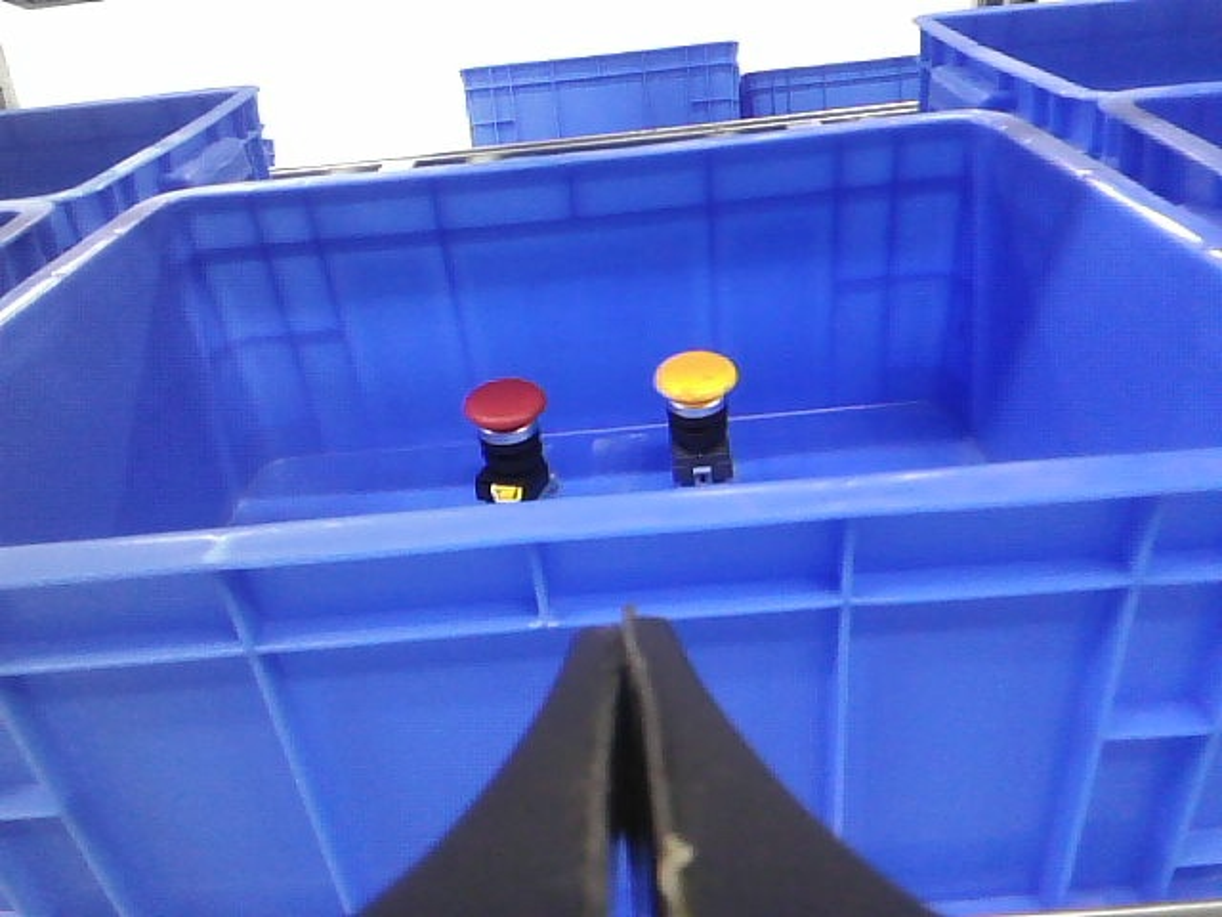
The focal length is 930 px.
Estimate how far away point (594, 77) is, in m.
1.385
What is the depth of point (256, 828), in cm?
25.4
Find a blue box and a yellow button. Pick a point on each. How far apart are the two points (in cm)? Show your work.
Blue box: pixel (663, 86), depth ≈ 139.3 cm
Yellow button: pixel (694, 377), depth ≈ 43.1 cm
Gap across the image ≈ 49.4 cm
Depth gap = 139.3 - 43.1 = 96.2 cm
Straight-line distance = √(gap across the image² + depth gap²) = √(49.4² + 96.2²) = 108.1 cm
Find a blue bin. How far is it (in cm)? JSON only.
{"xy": [277, 648], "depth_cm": 21.8}
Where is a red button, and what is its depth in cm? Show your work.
Location: (503, 405)
Edges: (464, 405), (545, 405)
Apparent size = 545 - 464 = 81 px
Physical size ≈ 3.7 cm
Depth = focal length · physical size / apparent size = 930 · 3.7 / 81 = 42.5 cm
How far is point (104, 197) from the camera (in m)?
0.512
